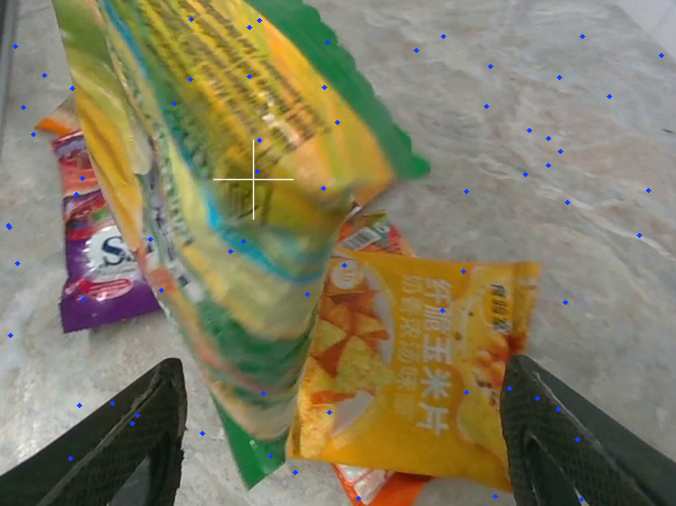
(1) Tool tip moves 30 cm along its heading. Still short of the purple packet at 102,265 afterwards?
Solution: no
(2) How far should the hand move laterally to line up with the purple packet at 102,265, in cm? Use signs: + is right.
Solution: -15.2
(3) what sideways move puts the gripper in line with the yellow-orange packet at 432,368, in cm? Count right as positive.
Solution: +5.1
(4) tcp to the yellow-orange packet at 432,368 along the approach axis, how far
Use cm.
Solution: 13.9
